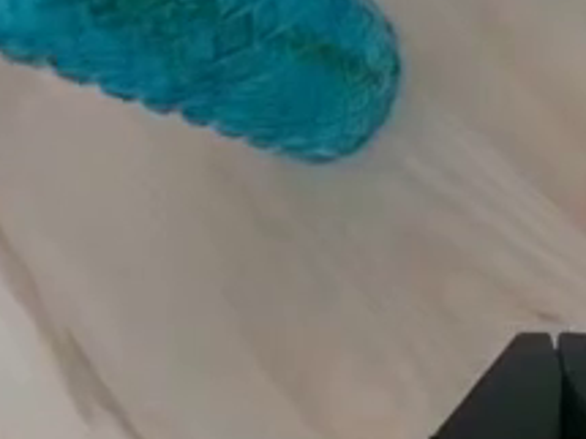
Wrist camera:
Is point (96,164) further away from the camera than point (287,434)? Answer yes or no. yes
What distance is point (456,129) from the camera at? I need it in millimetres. 240
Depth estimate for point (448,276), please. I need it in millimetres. 234
